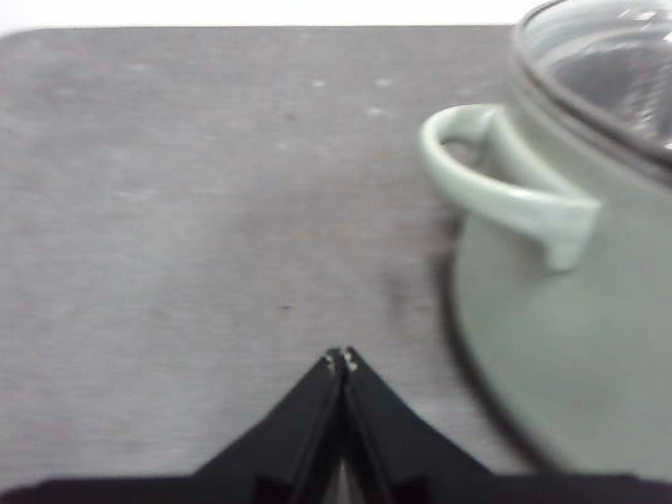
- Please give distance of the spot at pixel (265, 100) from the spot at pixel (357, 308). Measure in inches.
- 11.5 inches
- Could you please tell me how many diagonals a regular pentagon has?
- A regular pentagon has five diagonals.
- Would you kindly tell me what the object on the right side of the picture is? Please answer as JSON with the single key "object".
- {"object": "pale green pot with a side handle and a glass lid"}
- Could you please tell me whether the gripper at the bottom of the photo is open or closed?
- The gripper appears to be closed, with its fingertips together.
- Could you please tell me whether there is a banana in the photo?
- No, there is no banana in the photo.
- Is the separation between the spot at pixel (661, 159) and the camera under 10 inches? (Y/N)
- Y
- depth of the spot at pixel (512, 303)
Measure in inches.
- 8.4 inches
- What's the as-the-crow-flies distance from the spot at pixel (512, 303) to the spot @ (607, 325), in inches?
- 1.7 inches
